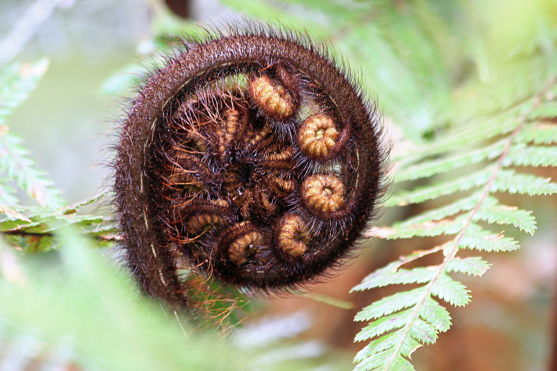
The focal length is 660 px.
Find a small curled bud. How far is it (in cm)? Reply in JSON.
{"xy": [272, 97], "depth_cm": 15.1}
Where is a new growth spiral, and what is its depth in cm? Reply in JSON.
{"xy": [245, 164], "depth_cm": 16.0}
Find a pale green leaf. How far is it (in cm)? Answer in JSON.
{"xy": [450, 162], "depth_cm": 20.3}
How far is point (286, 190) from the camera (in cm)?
15.7
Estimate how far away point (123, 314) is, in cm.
10.6
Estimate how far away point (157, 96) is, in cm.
15.1
